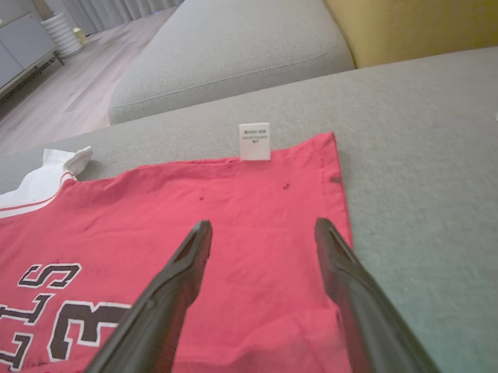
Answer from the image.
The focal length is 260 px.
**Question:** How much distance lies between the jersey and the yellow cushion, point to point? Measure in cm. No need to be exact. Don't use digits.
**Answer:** forty-five centimetres

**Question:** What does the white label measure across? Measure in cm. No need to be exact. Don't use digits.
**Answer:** three centimetres

